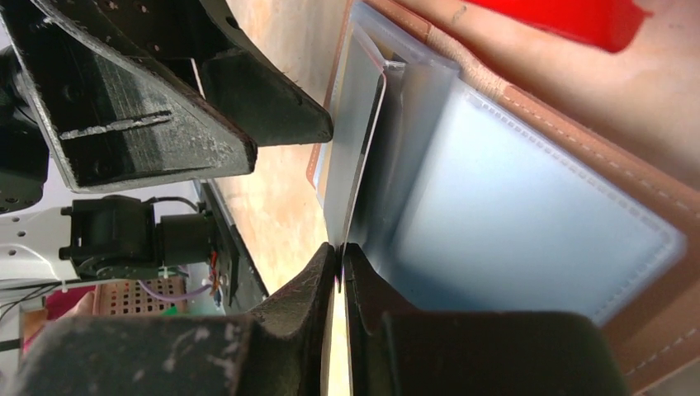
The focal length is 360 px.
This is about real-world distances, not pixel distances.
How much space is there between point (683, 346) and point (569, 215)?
30 millimetres

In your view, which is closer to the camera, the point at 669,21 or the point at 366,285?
the point at 669,21

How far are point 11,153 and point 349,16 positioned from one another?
22.1 centimetres

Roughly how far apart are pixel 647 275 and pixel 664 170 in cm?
2.1

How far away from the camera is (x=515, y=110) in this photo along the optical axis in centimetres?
8.9

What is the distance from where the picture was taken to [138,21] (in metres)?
0.164

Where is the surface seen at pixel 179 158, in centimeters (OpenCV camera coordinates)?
(-6.3, -1.5, 13.0)

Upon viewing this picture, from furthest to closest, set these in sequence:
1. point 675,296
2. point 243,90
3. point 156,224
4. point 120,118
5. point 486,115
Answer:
point 156,224 → point 243,90 → point 120,118 → point 486,115 → point 675,296

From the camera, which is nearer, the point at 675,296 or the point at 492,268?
the point at 675,296

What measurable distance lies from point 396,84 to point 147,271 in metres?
0.384

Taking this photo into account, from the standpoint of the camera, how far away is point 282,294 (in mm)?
91

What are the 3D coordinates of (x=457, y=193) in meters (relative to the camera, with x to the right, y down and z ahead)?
(0.031, -0.002, 0.105)

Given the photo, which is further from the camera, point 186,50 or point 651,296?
point 186,50

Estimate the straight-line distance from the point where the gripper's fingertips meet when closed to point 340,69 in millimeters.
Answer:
79

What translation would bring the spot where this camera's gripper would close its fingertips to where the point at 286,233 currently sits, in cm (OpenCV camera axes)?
(-4.2, 0.3, 10.8)

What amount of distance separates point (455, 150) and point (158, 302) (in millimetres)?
881

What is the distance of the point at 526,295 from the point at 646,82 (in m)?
0.053

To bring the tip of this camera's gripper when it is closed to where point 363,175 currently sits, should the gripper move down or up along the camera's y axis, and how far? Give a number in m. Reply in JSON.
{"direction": "up", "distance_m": 0.030}

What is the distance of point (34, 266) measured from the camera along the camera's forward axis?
336mm

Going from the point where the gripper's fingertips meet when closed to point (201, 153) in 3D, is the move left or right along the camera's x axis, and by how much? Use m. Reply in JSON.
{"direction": "left", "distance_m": 0.049}

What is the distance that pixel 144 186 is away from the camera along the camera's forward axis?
5.43 inches

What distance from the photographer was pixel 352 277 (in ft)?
0.341

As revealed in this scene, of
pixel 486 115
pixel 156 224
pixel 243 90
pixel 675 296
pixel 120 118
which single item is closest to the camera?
pixel 675 296

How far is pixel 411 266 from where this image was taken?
123mm

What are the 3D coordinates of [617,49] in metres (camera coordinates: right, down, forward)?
(0.057, -0.032, 0.075)

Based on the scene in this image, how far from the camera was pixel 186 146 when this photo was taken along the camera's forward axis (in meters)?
0.127

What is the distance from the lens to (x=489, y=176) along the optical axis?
9.5 cm
